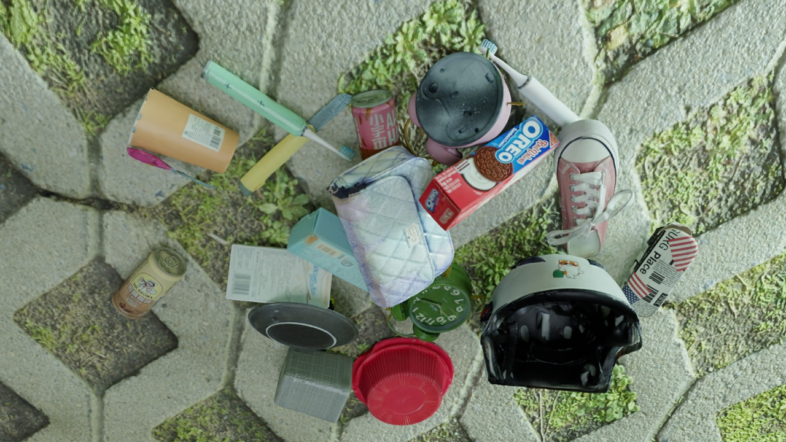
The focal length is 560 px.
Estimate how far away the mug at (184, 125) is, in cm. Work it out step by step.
Edges: (137, 115), (233, 155)
True size across the line of sight ≈ 13.5 cm
Apparent size = √((233 - 137)² + (155 - 115)²) = 104 px
Distance from the camera = focal length × true size / apparent size = 560 × 13.5 / 104 = 72.7 cm
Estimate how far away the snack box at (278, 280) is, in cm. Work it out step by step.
Edges: (228, 271), (331, 281)
True size across the line of sight ≈ 15.9 cm
Apparent size = √((331 - 228)² + (281 - 271)²) = 103 px
Distance from the camera = focal length × true size / apparent size = 560 × 15.9 / 103 = 86.4 cm
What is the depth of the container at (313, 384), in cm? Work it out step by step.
Edges: (280, 371), (350, 392)
True size across the line of sight ≈ 12.5 cm
Apparent size = √((350 - 280)² + (392 - 371)²) = 73 px
Distance from the camera = focal length × true size / apparent size = 560 × 12.5 / 73 = 95.9 cm
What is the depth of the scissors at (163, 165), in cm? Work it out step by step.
Edges: (126, 150), (215, 187)
True size across the line of sight ≈ 12.8 cm
Apparent size = √((215 - 126)² + (187 - 150)²) = 96 px
Distance from the camera = focal length × true size / apparent size = 560 × 12.8 / 96 = 74.7 cm
